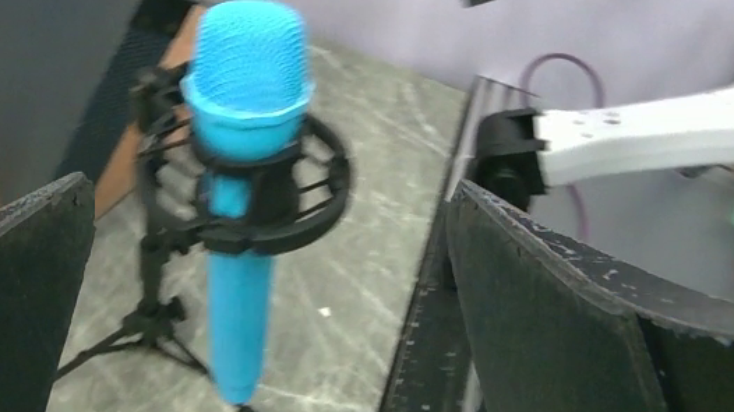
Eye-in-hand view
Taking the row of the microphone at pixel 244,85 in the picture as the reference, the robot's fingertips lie below it.
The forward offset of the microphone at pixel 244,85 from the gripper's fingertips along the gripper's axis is 7 centimeters.
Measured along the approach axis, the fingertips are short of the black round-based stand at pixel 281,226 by 4 centimeters.
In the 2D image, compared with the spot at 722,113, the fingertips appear lower.
